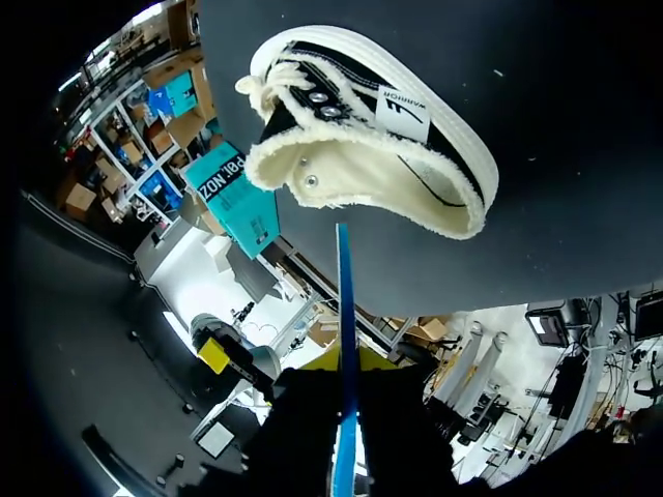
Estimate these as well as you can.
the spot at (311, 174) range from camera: 164 mm
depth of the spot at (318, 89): 103 mm
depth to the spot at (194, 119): 986 mm
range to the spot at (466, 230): 143 mm
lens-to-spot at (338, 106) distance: 100 mm
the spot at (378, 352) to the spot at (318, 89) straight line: 1609 mm
